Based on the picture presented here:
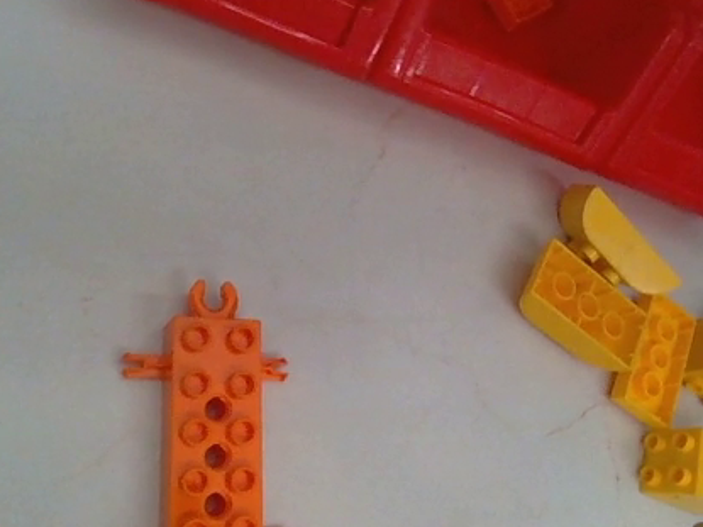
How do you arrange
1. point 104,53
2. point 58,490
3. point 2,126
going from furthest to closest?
point 104,53 → point 2,126 → point 58,490

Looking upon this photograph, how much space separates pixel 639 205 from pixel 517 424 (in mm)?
152

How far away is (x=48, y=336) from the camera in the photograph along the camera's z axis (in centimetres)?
22.4

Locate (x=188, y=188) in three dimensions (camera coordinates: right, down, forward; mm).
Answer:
(-63, -29, 261)

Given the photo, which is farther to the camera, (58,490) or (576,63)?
(576,63)

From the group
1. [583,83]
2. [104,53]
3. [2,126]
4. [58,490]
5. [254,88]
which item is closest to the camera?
[58,490]

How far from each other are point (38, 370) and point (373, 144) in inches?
6.64

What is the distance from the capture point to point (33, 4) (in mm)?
254

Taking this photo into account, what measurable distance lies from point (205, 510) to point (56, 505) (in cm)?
4.9

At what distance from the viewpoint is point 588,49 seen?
0.334m

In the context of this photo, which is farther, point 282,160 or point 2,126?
point 282,160

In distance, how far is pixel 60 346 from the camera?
8.83 inches

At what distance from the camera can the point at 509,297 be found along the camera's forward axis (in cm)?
31.4

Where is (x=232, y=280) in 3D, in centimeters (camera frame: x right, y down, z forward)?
(-4.6, 0.7, 25.8)

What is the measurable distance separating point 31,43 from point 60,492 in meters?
0.163

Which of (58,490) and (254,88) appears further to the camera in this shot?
(254,88)

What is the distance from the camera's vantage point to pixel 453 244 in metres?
0.308

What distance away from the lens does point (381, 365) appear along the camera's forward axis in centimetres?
27.6

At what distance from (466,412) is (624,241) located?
109 mm

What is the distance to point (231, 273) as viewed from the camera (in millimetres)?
259

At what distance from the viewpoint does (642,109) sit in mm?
306

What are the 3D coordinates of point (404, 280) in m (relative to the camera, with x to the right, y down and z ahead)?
(0.023, 0.008, 0.292)

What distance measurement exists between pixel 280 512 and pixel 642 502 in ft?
0.607
